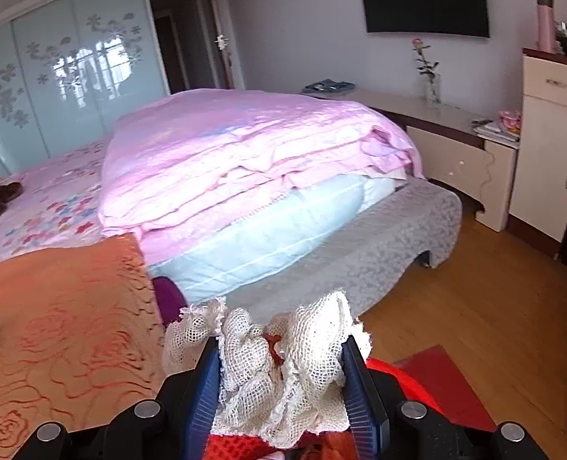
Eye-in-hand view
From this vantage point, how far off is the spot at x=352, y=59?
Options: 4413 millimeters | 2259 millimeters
2259 millimeters
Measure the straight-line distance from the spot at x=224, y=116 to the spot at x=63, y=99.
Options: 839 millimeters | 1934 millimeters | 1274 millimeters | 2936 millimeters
2936 millimeters
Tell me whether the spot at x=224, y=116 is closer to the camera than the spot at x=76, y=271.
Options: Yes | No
No
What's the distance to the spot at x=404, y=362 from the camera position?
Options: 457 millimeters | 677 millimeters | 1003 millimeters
457 millimeters
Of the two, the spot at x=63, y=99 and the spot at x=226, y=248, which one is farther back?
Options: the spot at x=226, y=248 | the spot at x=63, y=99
the spot at x=63, y=99
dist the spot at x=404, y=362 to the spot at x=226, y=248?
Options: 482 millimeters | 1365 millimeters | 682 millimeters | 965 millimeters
482 millimeters
